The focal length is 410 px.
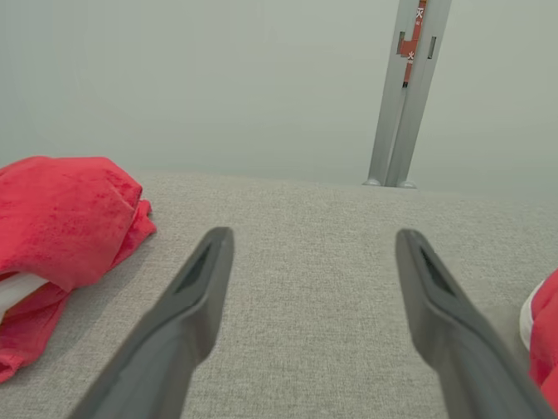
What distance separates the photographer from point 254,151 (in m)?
0.743

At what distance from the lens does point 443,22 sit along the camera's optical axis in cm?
63.2

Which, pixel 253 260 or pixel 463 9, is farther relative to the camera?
pixel 463 9

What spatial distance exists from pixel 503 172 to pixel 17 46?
0.871 m

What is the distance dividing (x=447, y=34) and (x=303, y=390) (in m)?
0.624

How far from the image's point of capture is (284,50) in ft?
2.157

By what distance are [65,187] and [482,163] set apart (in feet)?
2.356

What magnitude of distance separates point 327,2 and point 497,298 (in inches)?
20.40

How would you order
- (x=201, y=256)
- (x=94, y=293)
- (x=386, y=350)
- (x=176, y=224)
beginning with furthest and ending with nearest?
(x=176, y=224) → (x=94, y=293) → (x=386, y=350) → (x=201, y=256)

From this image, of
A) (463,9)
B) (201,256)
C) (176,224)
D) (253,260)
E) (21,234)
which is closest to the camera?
(201,256)

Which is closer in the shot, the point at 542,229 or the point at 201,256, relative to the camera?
the point at 201,256

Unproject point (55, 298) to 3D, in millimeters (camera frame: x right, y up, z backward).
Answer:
(-137, -55, -254)

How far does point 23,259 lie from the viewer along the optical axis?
0.200 metres

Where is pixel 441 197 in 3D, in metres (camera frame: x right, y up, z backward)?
(0.177, 0.014, -0.432)

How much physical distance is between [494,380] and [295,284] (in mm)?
230

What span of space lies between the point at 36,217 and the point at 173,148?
0.546m

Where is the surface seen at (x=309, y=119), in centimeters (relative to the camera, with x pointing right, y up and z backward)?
(5.5, 15.7, -71.2)

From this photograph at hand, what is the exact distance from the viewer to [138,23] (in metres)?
0.646

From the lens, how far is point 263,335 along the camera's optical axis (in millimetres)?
247

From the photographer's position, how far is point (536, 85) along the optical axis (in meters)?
0.670

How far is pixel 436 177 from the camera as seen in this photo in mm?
762

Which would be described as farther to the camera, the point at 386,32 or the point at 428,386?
the point at 386,32

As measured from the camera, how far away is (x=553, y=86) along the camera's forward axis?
67.0 centimetres
